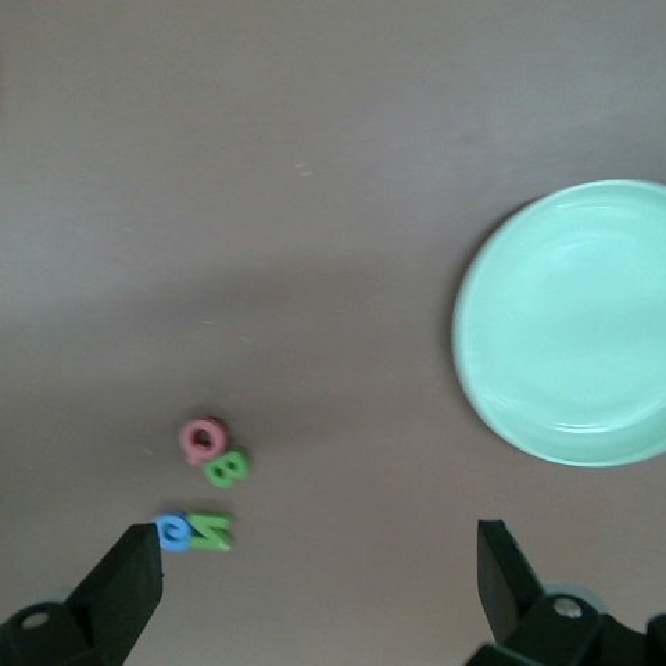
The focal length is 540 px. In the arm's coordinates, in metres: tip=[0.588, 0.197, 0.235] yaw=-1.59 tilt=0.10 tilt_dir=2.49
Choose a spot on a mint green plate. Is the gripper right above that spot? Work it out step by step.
Mint green plate: pixel (605, 318)
Where the gripper would land: (355, 352)
Error right in the picture ≈ 0.179 m
Error up in the picture ≈ 0.024 m
Picture right, in the arm's axes = (cos(yaw), sin(yaw)) = (cos(-1.59), sin(-1.59)) = (-0.019, -1.000)
Picture up, in the arm's axes = (-sin(yaw), cos(yaw)) = (1.000, -0.019)
Move = error right × picture right + error up × picture up = 0.179 × (-0.019, -1.000) + 0.024 × (1.000, -0.019) = (0.021, -0.179) m
Target = tip + move = (0.588, 0.197) + (0.021, -0.179) = (0.609, 0.018) m
Distance to move = √(0.021² + (-0.179)²) = 0.180 m
Lined up (within 0.02 m)? 0.180 ≥ 0.02, so no
